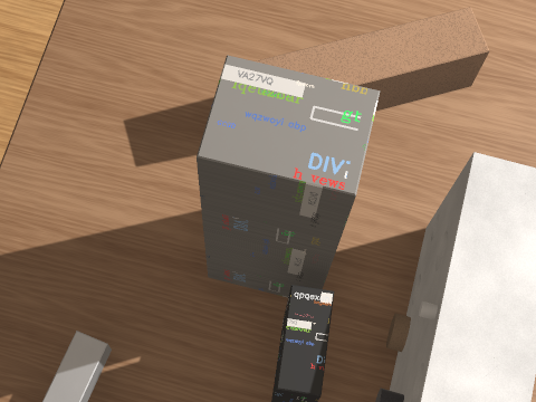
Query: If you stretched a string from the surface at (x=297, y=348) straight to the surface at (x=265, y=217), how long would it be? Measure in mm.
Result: 95
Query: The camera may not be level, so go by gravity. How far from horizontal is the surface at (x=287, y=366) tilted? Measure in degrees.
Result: 1
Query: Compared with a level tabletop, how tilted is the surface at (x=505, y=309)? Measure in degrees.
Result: 0
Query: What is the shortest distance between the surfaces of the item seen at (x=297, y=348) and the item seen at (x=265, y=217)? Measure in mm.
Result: 14
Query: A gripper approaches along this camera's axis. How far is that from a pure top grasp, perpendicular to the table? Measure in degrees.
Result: 20
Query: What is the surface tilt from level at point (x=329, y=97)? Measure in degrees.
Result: 0
